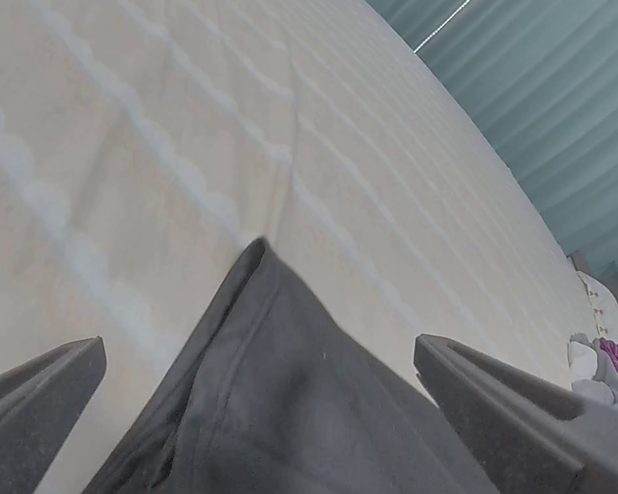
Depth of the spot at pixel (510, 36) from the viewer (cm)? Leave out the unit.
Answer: 116.0
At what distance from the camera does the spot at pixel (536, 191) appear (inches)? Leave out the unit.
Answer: 59.0
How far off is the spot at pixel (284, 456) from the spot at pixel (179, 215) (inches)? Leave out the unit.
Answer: 4.9
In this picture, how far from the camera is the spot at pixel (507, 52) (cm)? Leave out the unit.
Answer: 120.4
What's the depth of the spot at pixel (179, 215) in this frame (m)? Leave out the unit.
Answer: 0.166
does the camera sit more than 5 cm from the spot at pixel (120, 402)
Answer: yes
